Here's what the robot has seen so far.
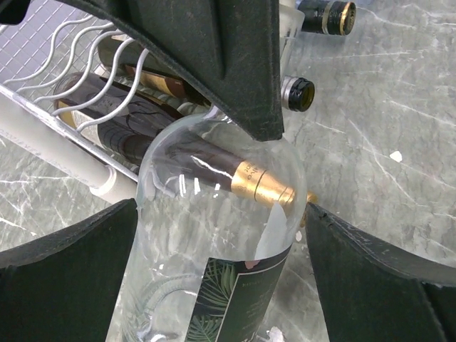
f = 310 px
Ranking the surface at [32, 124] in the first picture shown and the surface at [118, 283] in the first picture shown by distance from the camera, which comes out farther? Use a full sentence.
When the surface at [32, 124] in the first picture shown and the surface at [118, 283] in the first picture shown are compared by camera distance, the farther is the surface at [32, 124] in the first picture shown.
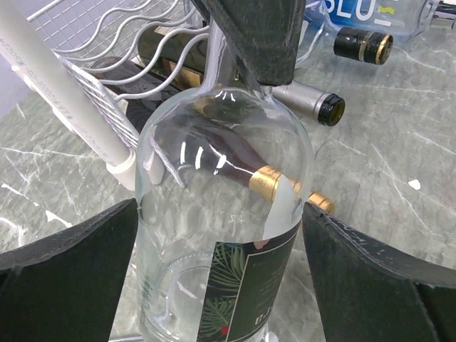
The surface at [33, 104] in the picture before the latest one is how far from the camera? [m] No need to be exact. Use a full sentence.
The surface at [33, 104] in the picture before the latest one sits 0.23 metres from the camera.
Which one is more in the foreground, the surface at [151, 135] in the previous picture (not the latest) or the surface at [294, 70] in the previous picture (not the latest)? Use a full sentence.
Between the surface at [151, 135] in the previous picture (not the latest) and the surface at [294, 70] in the previous picture (not the latest), the lens is nearest to the surface at [151, 135] in the previous picture (not the latest).
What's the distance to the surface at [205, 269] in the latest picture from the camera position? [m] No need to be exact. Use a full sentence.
Seen from the camera, the surface at [205, 269] in the latest picture lies at a depth of 0.13 metres.
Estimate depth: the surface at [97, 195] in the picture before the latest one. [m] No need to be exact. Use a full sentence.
The estimated depth of the surface at [97, 195] in the picture before the latest one from the camera is 0.31 metres.
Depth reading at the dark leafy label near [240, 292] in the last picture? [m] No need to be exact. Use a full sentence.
The depth of the dark leafy label near [240, 292] in the last picture is 0.12 metres.
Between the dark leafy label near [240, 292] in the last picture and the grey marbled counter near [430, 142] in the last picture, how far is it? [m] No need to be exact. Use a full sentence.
The real-world distance between the grey marbled counter near [430, 142] in the last picture and the dark leafy label near [240, 292] in the last picture is approximately 0.25 metres.
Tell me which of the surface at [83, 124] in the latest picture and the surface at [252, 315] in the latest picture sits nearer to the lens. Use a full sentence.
Comparing the surface at [83, 124] in the latest picture with the surface at [252, 315] in the latest picture, the nearer to the camera is the surface at [252, 315] in the latest picture.
